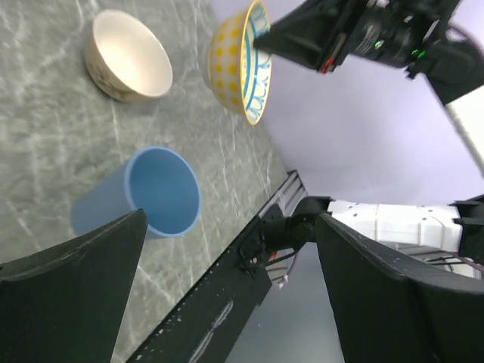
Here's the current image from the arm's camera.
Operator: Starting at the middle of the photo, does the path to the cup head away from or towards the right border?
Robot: Away from
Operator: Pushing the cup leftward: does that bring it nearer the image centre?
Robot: No
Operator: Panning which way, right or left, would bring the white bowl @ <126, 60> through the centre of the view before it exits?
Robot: Left
